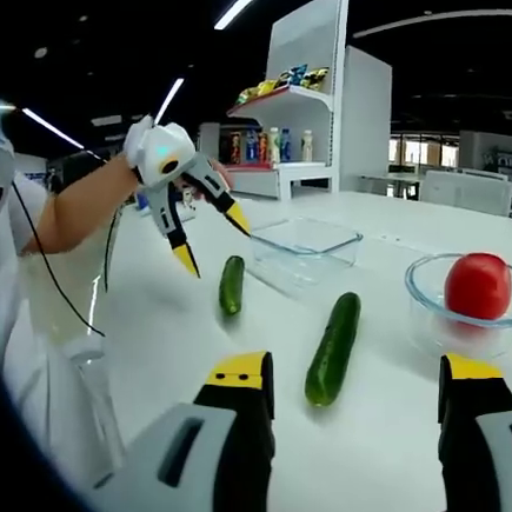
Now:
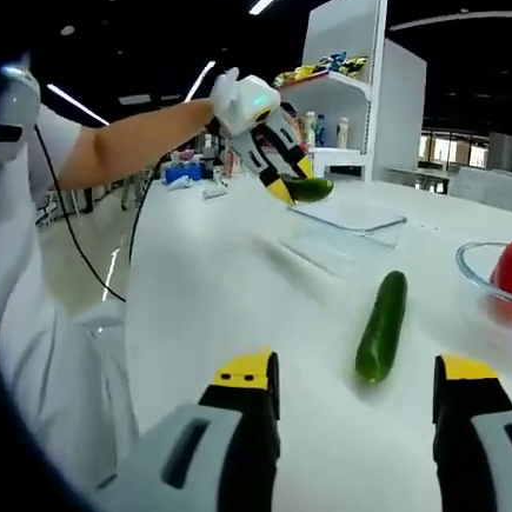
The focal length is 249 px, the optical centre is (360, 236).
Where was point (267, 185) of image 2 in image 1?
moved
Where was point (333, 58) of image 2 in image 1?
[294, 71]
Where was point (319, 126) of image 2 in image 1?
[284, 141]
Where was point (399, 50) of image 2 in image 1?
[364, 56]
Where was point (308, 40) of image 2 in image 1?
[272, 53]
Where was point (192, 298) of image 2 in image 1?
[162, 330]
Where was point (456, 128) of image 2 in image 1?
[425, 130]
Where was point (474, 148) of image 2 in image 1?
[446, 148]
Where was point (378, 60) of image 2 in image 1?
[339, 70]
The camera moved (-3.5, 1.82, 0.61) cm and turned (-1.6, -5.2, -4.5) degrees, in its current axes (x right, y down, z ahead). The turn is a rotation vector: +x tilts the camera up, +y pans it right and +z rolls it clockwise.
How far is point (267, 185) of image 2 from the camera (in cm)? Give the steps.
In image 1: it moved, so can't triangulate
Depth by eye ≈ 32.1 cm
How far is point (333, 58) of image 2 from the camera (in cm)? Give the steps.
In image 1: (294, 71)
Lens distortion: too large to triangulate
Depth by eye ≈ 99.1 cm
